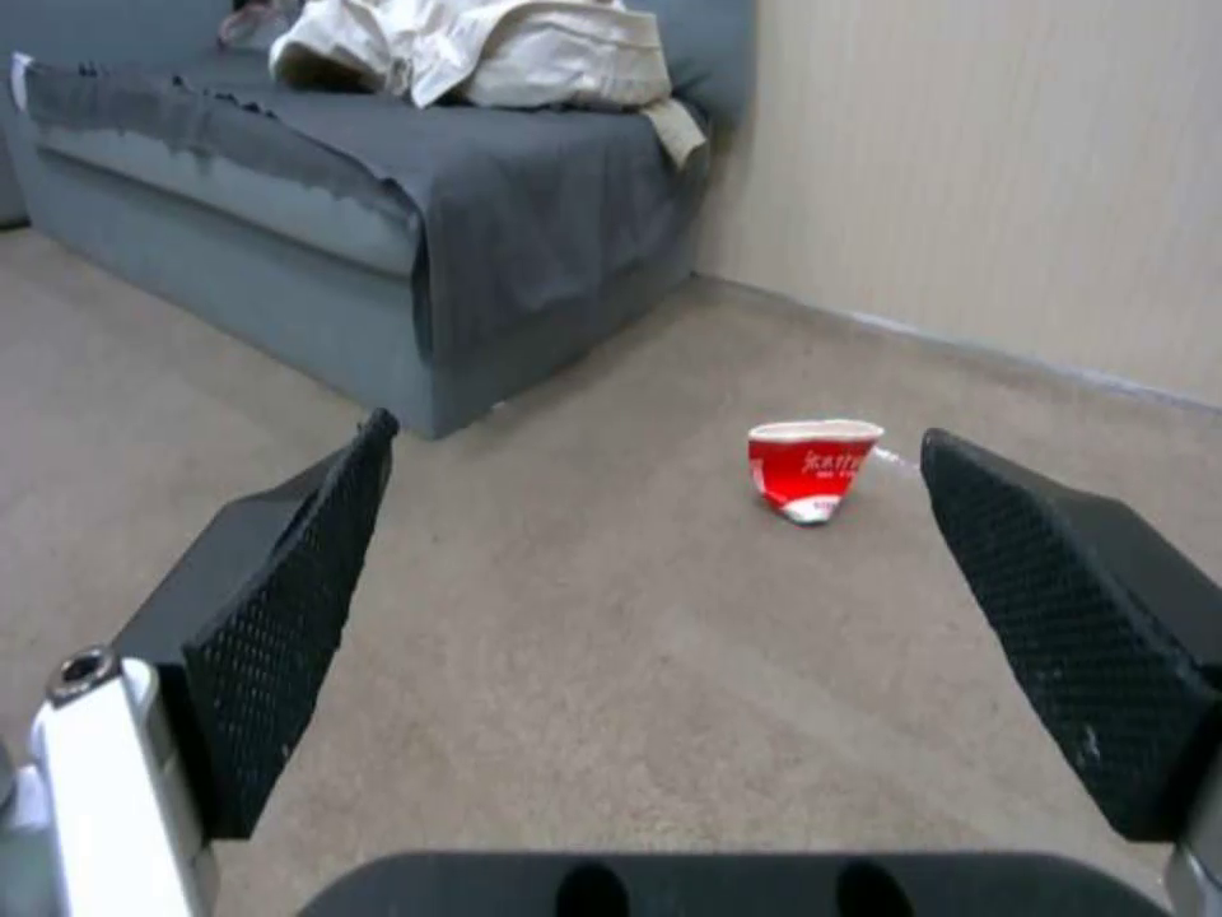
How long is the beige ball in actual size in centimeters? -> I can't spot any beige ball.
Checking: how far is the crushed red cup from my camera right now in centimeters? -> 72.0 centimetres
